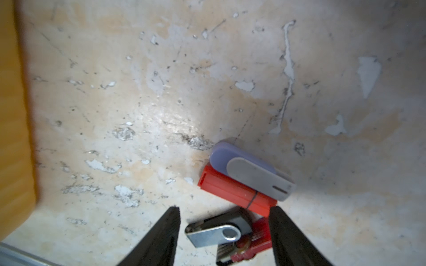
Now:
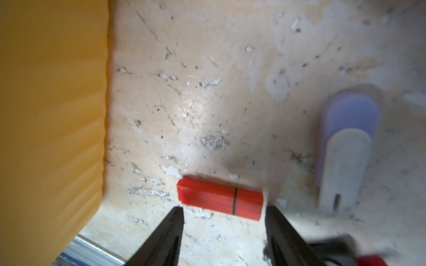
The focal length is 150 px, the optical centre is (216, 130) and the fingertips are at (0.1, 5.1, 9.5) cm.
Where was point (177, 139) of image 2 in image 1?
[94, 134]
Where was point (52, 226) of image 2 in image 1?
out of view
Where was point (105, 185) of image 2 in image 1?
[38, 189]
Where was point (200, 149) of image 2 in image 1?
[114, 141]
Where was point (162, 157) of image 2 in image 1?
[85, 152]
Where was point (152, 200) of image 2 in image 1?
[86, 196]
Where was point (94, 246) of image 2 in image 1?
[38, 261]
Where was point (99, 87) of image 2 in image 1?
[13, 91]
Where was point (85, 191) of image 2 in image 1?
[5, 191]
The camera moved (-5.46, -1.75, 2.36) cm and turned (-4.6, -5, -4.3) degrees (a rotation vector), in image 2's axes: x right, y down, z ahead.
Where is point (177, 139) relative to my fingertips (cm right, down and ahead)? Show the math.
Match in image 1: (94, 134)
Lens distortion: small
With the camera's turn undone = (94, 134) rotated by (4.6, 5, 4.3) degrees = (114, 114)
Disparity in x = 114 - 177 = -63 px
Pixels from centre = 114 - 216 = -102 px
Depth = (focal length * move right - pixels from centre * move ahead) / disparity = (150 * (-5.46) - (-102) * 2.36) / (-63) = (-819 - (-240.72)) / (-63) = -578.28 / (-63) = 9.2 cm
Right of the camera = (x - centre x) * depth / focal length = (177 - 216) * 9.2 / 150 = -2.4 cm
Down from the camera = (y - centre y) * depth / focal length = (139 - 130) * 9.2 / 150 = 0.6 cm
Offset = (right, down, depth) - fingertips = (-2.4, 0.6, 9.2) - (0.1, 5.1, 9.5) = (-2.5, -4.5, -0.3) cm
Would the fingertips close on that exact spot? no
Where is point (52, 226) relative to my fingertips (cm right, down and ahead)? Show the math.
Match in image 1: out of view, so can't triangulate
Estimated depth ≈ 8.5 cm
Right of the camera ≈ -9.4 cm
Down from the camera ≈ 5.1 cm
Offset = (right, down, depth) - fingertips = (-9.4, 5.1, 8.5) - (0.1, 5.1, 9.5) = (-9.5, 0.0, -1.0) cm
Would the fingertips close on that exact spot? no
